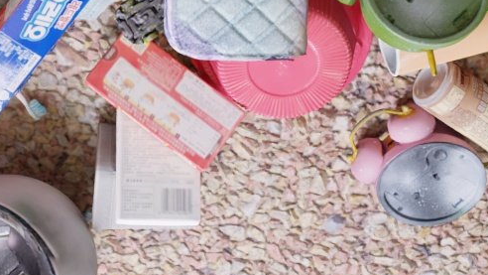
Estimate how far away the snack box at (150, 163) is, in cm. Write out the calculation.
Endpoints: (122, 109), (122, 226)
Actual size: about 12.1 cm
Size in pixels = 226 - 109 = 117 px
Focal length: about 910 px
Depth = focal length * actual size / size in pixels = 910 * 12.1 / 117 = 94.1 cm
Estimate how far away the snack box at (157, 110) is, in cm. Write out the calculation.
Endpoints: (106, 52), (225, 141)
Actual size: about 15.2 cm
Size in pixels = sqrt((225 - 106)^2 + (141 - 52)^2) = 149 px
Depth = focal length * actual size / size in pixels = 910 * 15.2 / 149 = 92.8 cm
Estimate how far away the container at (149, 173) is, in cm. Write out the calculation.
Endpoints: (95, 173), (200, 173)
Actual size: about 11.6 cm
Size in pixels = 200 - 95 = 105 px
Depth = focal length * actual size / size in pixels = 910 * 11.6 / 105 = 100.5 cm
